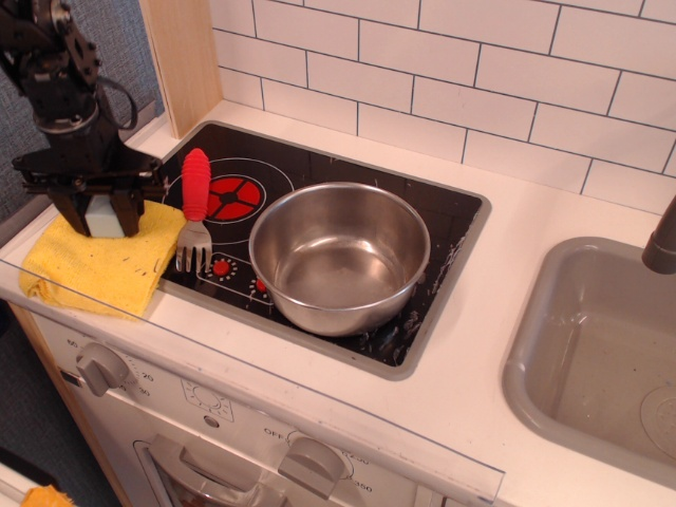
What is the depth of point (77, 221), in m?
0.47
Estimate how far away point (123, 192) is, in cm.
44.9
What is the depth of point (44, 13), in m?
0.34
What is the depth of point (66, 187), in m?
0.46
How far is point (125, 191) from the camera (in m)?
0.45
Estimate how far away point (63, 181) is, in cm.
45.6
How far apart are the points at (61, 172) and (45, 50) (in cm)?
10.3
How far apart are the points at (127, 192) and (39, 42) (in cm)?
12.6
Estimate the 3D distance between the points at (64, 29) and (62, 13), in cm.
1.0
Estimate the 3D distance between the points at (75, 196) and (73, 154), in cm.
5.1
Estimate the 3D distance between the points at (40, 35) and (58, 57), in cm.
5.7
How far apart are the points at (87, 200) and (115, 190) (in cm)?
4.9
